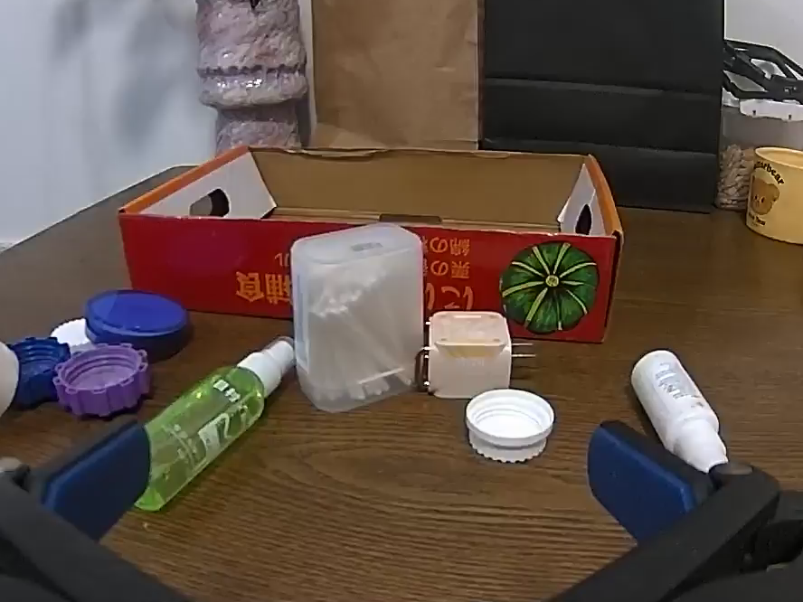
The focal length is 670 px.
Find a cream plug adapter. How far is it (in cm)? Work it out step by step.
Position in the image: (467, 365)
Edges: (427, 355), (512, 355)
Size in the image = 512 - 427 = 85 px
Actual size ≈ 4.4 cm
Distance from the camera = focal length * actual size / size in the image = 670 * 4.4 / 85 = 34.7 cm
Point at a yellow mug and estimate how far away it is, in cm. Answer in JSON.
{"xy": [795, 193], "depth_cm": 54.3}
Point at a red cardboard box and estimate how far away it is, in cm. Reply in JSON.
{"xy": [226, 260], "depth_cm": 42.8}
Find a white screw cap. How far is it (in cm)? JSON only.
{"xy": [510, 426], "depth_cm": 29.5}
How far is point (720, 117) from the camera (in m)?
0.613
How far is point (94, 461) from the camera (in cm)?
10.5
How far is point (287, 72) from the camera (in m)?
0.750
